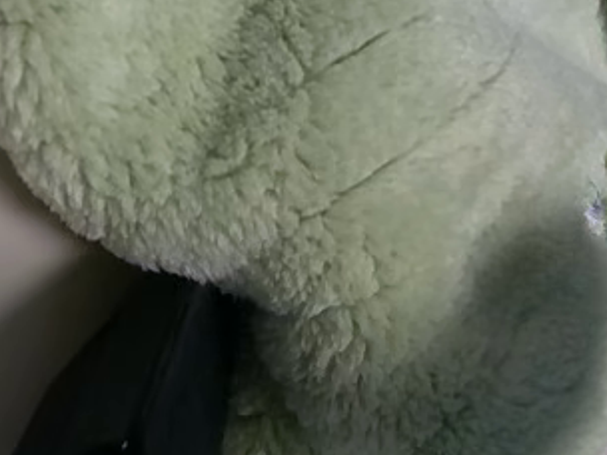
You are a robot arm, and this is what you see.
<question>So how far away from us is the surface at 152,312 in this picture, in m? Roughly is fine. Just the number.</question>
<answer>0.10</answer>
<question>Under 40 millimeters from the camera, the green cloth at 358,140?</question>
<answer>no</answer>
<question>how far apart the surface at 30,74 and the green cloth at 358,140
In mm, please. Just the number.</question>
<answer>40</answer>
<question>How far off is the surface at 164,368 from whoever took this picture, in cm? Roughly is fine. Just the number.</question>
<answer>9</answer>
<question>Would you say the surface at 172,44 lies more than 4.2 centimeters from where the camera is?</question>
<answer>yes</answer>
